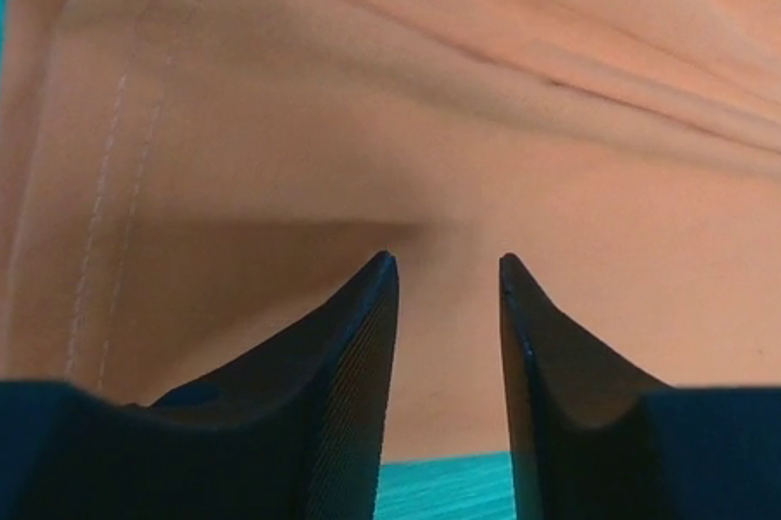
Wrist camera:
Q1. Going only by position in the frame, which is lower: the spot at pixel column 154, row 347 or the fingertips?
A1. The spot at pixel column 154, row 347

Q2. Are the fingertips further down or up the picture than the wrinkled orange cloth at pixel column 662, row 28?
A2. Down

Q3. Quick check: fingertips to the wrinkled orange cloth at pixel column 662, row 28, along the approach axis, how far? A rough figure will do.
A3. 6 cm

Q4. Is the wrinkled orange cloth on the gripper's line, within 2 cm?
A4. No

